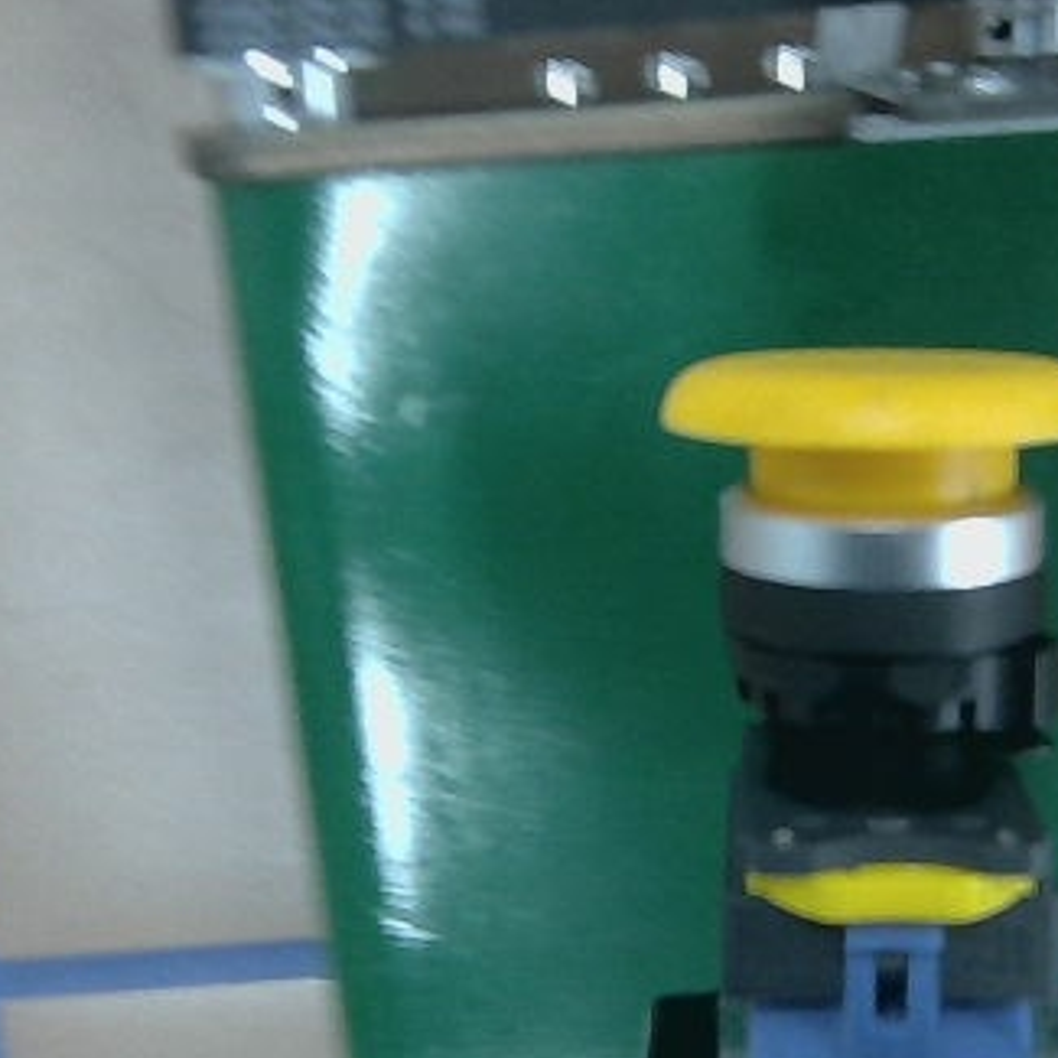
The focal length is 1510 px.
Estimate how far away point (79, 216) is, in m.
0.247
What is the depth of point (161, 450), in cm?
26.3
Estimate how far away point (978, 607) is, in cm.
12.9
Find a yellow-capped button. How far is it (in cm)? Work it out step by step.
Position in the image: (854, 431)
Endpoints: (887, 349), (887, 515)
Size in pixels = 515 - 349 = 166 px
Physical size ≈ 1.5 cm
Depth = focal length × physical size / size in pixels = 1510 × 1.5 / 166 = 13.6 cm
